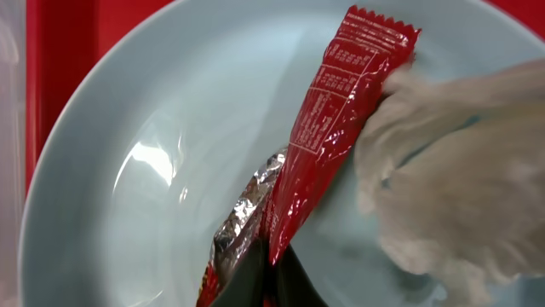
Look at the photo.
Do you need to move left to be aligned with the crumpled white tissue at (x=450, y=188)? No
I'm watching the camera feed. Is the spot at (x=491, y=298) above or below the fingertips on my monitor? Below
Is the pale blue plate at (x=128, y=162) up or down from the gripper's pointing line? Up
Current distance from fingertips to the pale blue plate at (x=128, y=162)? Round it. About 6 centimeters
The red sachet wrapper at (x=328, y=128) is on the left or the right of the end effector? Right
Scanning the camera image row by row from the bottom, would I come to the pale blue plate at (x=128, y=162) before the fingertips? No
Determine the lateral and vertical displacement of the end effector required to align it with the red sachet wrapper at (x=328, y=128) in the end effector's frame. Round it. 2 centimeters to the right, then 4 centimeters up
